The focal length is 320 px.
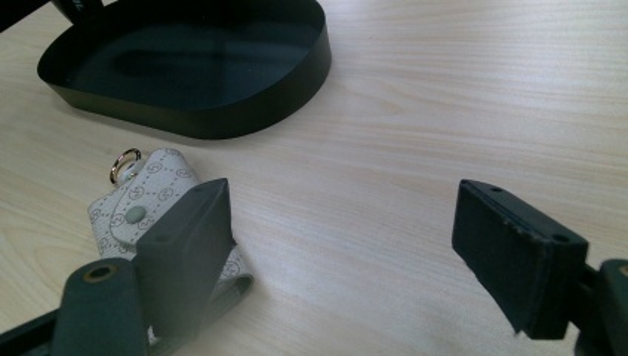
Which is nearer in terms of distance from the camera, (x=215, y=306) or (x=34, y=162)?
(x=215, y=306)

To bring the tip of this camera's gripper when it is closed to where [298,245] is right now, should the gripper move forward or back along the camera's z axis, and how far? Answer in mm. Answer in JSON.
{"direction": "forward", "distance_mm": 57}

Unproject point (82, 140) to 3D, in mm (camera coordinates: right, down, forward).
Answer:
(-192, -31, 266)

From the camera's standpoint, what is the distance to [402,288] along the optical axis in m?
0.146

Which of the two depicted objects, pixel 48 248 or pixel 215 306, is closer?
pixel 215 306

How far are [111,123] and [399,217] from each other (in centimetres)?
24.7

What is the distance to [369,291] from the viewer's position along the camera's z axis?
0.148 metres

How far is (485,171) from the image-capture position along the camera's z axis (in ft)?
0.563

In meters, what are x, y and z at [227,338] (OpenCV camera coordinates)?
(-0.040, 0.075, 0.148)

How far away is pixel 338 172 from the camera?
19.1 cm

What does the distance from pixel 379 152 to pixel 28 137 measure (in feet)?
1.015

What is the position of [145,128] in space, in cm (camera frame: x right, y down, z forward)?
(-13.4, -3.9, 25.6)

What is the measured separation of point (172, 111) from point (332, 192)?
0.400ft

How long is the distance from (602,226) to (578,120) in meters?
0.065

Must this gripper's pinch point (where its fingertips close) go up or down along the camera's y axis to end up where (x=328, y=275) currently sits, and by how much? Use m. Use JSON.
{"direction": "down", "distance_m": 0.041}

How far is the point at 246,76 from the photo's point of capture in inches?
10.40

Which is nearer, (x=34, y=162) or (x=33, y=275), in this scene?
(x=33, y=275)

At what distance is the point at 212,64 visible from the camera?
28.7 cm

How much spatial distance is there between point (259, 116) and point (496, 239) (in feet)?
0.559

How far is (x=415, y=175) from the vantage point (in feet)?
0.587

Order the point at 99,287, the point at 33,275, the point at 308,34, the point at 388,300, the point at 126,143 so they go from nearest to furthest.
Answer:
the point at 99,287, the point at 388,300, the point at 33,275, the point at 126,143, the point at 308,34

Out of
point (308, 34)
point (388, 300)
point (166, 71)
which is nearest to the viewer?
point (388, 300)

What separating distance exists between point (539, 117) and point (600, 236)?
0.074m

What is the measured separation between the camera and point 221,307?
6.02 inches

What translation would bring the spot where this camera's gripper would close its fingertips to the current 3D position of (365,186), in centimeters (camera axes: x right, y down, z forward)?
(2.0, -0.2, 6.9)

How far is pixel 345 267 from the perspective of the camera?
15.7 cm

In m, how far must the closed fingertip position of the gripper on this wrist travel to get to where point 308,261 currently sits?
0.063
